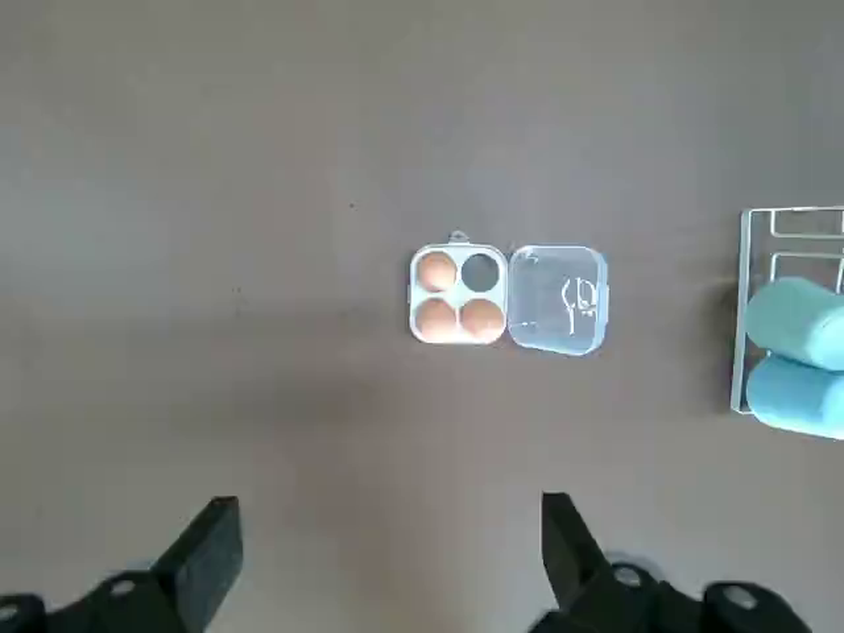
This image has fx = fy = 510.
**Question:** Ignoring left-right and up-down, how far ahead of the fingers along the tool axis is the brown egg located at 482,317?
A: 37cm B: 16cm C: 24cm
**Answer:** A: 37cm

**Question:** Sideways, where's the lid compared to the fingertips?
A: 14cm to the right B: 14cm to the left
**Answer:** A: 14cm to the right

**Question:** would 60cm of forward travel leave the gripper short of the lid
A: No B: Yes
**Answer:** A: No

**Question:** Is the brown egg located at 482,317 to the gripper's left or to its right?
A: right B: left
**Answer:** A: right

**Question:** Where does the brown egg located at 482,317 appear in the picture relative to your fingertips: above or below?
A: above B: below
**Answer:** A: above

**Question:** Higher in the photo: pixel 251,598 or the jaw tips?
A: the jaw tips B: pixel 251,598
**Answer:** A: the jaw tips

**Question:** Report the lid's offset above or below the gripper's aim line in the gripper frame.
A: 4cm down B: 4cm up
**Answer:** B: 4cm up

